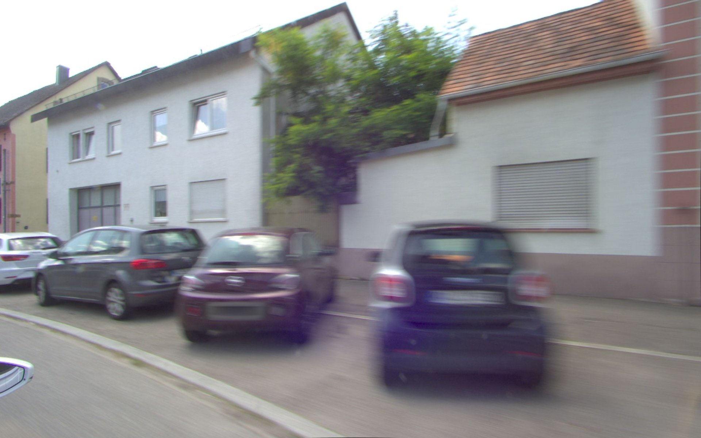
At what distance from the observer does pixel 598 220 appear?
22.9 feet

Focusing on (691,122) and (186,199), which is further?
(186,199)

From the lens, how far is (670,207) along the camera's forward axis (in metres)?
6.46

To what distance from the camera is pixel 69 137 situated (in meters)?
17.7

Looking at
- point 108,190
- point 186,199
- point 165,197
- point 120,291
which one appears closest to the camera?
point 120,291

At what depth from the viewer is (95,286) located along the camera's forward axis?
6254mm

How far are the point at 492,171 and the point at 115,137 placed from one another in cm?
1619

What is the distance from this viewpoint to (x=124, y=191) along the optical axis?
1528 centimetres

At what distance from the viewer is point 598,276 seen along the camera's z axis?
22.9ft

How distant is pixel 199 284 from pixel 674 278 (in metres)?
7.95

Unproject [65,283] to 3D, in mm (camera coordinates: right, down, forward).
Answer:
(-5362, 1045, 6735)

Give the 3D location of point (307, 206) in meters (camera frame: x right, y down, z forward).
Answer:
(-1.30, -0.57, 10.83)

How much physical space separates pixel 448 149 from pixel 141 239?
6598 mm

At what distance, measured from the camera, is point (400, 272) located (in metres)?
3.30

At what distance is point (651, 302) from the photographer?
656cm

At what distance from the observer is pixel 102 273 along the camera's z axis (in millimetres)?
6261

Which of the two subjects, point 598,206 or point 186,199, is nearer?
point 598,206

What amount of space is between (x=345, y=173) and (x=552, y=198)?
5532 millimetres

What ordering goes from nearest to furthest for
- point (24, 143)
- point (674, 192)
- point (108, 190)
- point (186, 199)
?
point (674, 192) < point (186, 199) < point (108, 190) < point (24, 143)

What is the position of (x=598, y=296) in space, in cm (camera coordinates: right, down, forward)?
(483, 134, 698)

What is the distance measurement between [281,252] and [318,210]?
491cm

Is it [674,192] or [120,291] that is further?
[674,192]

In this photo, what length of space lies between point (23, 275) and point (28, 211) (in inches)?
693
